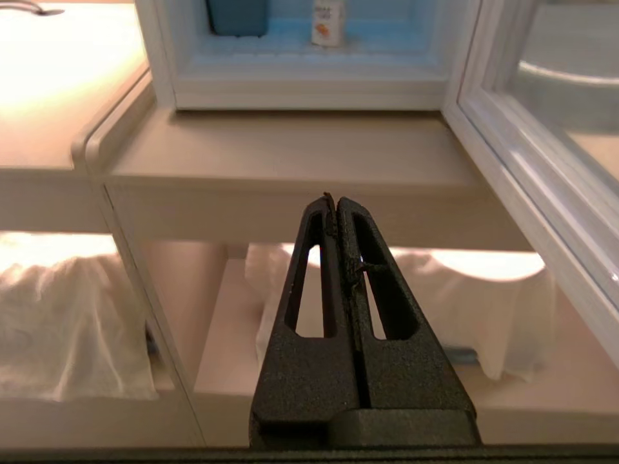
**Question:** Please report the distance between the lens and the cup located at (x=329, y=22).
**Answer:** The picture puts the cup located at (x=329, y=22) at a depth of 53.3 cm.

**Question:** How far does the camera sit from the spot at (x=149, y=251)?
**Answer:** The spot at (x=149, y=251) is at a depth of 55.5 cm.

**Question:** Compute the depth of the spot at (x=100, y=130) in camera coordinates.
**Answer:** The camera is separated from the spot at (x=100, y=130) by 44.6 cm.

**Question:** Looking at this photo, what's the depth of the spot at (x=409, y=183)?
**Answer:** Seen from the camera, the spot at (x=409, y=183) lies at a depth of 43.0 cm.

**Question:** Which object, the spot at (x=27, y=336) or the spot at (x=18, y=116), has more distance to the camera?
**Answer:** Of the spot at (x=27, y=336) and the spot at (x=18, y=116), the more distant from the viewpoint is the spot at (x=27, y=336).

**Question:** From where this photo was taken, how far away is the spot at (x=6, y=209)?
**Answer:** The spot at (x=6, y=209) lies at roughly 47.7 cm from the camera.

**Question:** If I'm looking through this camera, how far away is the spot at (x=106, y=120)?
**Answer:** The spot at (x=106, y=120) is at a depth of 46.3 cm.

